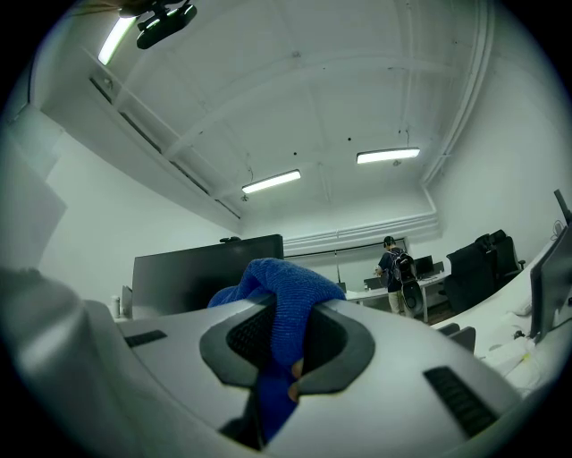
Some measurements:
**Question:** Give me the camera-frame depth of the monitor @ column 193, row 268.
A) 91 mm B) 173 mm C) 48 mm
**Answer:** B

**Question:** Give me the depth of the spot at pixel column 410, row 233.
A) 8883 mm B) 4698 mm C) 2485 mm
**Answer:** C

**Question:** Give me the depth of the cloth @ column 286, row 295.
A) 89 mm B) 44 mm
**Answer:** A

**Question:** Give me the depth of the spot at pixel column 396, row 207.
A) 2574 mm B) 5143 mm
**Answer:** A

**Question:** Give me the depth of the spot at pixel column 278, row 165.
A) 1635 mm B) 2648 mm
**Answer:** B

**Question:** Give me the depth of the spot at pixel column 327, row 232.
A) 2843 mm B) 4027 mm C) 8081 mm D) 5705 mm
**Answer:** A

